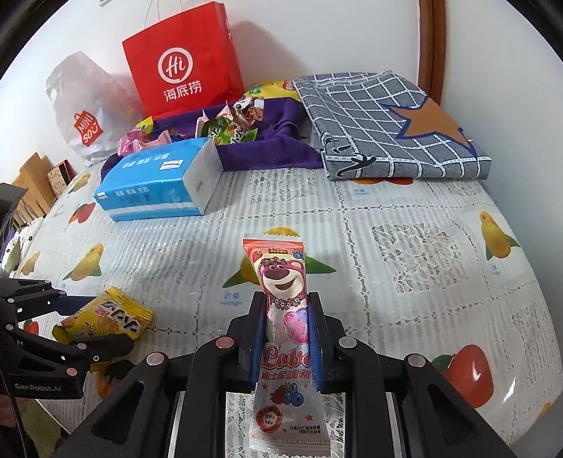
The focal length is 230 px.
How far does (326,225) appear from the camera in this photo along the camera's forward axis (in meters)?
0.208

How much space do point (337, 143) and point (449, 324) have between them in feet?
0.690

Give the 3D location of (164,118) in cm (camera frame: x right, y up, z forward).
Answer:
(-26.8, 25.8, 43.2)

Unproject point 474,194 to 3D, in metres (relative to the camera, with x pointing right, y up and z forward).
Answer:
(0.253, 0.050, 0.218)

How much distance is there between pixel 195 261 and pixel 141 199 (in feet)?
0.337

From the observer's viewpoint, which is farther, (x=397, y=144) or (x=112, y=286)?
(x=397, y=144)

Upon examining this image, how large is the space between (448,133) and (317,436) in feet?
1.256

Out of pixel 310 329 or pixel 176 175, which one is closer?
pixel 310 329

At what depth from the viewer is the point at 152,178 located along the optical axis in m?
0.203

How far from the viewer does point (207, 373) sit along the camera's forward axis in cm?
5.9

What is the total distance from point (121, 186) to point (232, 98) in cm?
31.2

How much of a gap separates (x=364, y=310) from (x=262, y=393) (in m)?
0.097

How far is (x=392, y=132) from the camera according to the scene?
0.287 metres

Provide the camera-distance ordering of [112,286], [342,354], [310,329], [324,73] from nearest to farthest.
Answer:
1. [342,354]
2. [310,329]
3. [112,286]
4. [324,73]

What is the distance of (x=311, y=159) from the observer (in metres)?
0.275

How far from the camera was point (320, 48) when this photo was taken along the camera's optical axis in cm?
41.4

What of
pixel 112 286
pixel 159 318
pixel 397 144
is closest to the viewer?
pixel 159 318

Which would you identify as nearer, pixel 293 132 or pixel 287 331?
pixel 287 331

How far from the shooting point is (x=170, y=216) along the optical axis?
242mm

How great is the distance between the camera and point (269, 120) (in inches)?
14.26

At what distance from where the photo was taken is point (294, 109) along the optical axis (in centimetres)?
34.0

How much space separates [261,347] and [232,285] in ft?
0.300

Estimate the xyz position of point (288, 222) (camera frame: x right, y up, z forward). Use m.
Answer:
(0.006, 0.006, 0.216)
